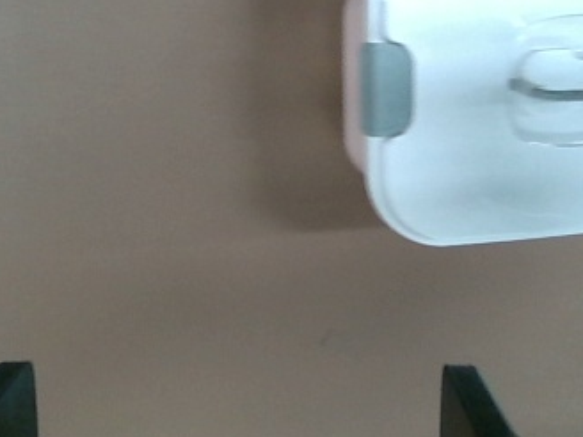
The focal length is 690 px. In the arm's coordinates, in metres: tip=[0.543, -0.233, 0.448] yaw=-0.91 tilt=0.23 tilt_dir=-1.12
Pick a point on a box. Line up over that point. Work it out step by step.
Box: at (473, 155)
Going straight down, the gripper lands at: (155, 148)
Offset right in the picture ~ 0.222 m
Offset up in the picture ~ 0.004 m
Picture right, in the arm's axes = (cos(yaw), sin(yaw)) = (cos(-0.91), sin(-0.91)) = (0.614, -0.790)
Picture up, in the arm's axes = (-sin(yaw), cos(yaw)) = (0.790, 0.614)
Move = offset right * picture right + offset up * picture up = 0.222 * (0.614, -0.790) + 0.004 * (0.790, 0.614) = (0.139, -0.173) m
Target = tip + move = (0.543, -0.233) + (0.139, -0.173) = (0.682, -0.406) m
Length of the move = sqrt(0.139**2 + (-0.173)**2) = 0.222 m
Lined up already (within 0.02 m)? 0.222 >= 0.02, so no
